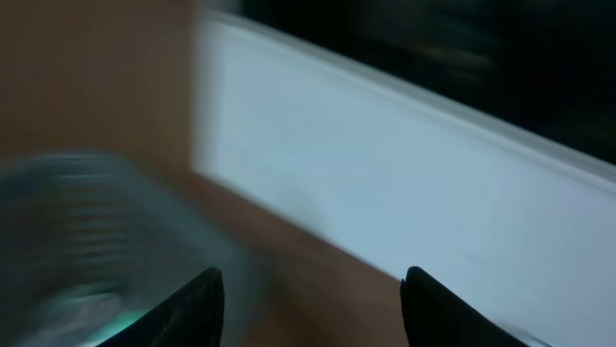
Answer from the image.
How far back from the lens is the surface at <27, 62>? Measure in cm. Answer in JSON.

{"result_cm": 69.6}

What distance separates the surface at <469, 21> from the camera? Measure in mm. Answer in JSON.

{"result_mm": 449}

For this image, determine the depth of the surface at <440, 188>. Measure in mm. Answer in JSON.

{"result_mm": 536}

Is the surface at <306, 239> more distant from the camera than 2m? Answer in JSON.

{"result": false}

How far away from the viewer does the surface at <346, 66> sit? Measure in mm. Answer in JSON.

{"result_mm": 533}

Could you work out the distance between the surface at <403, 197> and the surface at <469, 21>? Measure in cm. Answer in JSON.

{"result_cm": 29.8}

